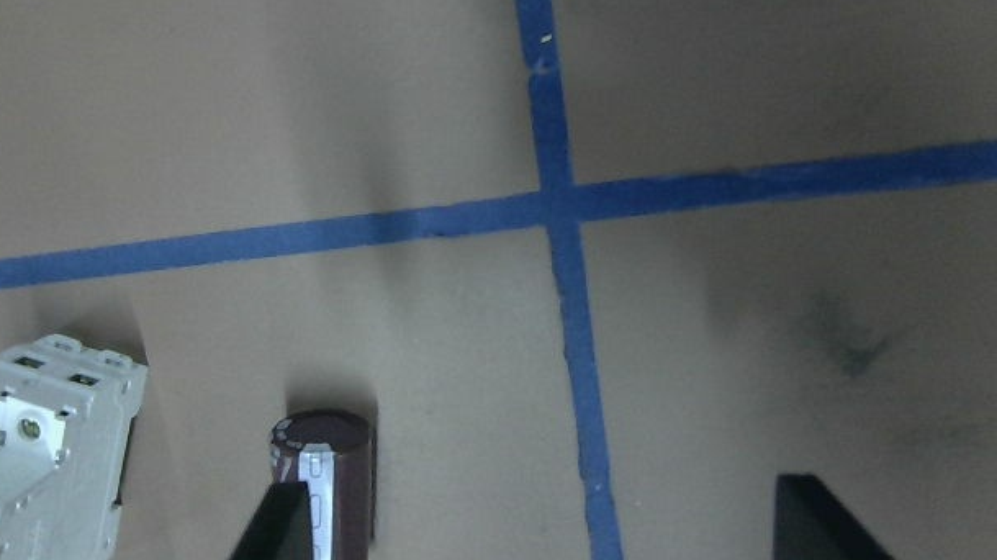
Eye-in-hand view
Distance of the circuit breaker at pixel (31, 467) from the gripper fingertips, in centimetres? About 14.3 centimetres.
